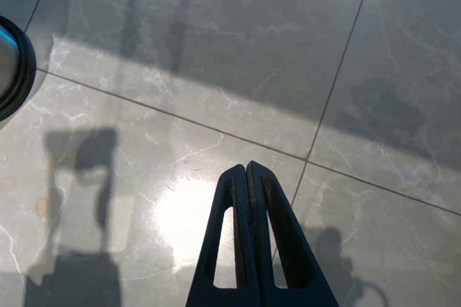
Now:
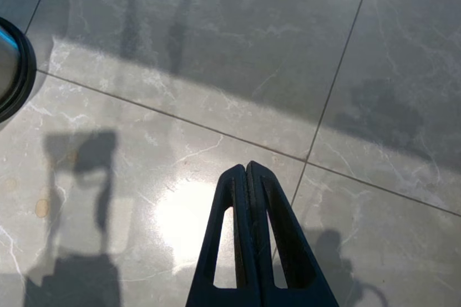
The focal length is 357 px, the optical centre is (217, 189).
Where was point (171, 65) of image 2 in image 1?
[171, 63]
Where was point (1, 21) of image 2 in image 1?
[1, 19]
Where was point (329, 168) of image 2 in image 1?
[330, 167]
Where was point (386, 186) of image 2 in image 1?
[387, 185]
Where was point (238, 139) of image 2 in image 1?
[239, 138]
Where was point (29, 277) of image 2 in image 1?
[29, 276]
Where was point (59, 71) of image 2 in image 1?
[59, 70]
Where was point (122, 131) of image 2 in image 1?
[122, 129]
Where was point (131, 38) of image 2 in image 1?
[131, 36]
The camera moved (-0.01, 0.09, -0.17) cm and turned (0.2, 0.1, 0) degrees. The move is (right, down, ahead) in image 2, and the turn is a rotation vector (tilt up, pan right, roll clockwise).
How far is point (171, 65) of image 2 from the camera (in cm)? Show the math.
Same point in image 1: (171, 63)
Lens distortion: small
Without the rotation = (171, 63) rotated by (-0.2, -0.1, 0) degrees = (170, 64)
Shift in x = 170 - 171 = -1 px, too small to triangulate
Depth by eye ≈ 66.7 cm
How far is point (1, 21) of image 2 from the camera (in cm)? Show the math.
Same point in image 1: (1, 19)
Lens distortion: small
Without the rotation = (1, 19) rotated by (-0.2, -0.1, 0) degrees = (1, 20)
Shift in y = 20 - 21 = -1 px, too small to triangulate
Depth by eye ≈ 67.8 cm
